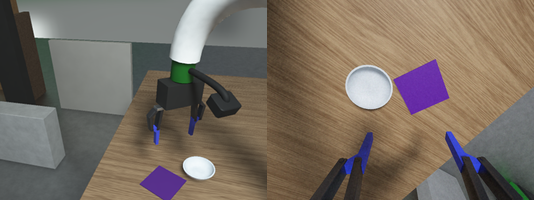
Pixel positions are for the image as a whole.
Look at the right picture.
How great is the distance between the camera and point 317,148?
0.305 m

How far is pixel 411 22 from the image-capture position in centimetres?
21.6

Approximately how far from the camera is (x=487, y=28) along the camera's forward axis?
22.6 centimetres

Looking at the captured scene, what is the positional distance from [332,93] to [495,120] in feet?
5.319

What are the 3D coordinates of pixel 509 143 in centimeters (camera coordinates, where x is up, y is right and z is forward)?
(-49.8, 125.8, 154.8)

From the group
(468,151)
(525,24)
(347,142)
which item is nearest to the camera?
(525,24)

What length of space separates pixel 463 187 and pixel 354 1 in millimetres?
2303

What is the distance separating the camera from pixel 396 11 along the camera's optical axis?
20.9cm

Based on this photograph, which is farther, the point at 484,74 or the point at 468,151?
the point at 468,151

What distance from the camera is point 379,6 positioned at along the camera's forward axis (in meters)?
0.204

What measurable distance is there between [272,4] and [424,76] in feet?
0.841

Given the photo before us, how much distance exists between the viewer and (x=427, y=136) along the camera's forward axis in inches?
12.23

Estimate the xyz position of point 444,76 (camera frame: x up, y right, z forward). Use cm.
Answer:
(4.4, 8.4, 25.6)

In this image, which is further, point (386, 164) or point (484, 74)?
point (386, 164)

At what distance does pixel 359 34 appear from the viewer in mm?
218

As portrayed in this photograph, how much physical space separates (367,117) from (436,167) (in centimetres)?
22.9

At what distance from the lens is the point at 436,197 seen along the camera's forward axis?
4.006 ft

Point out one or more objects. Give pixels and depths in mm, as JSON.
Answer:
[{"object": "bowl", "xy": [369, 86], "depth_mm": 250}, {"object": "tile", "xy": [422, 87], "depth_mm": 259}]
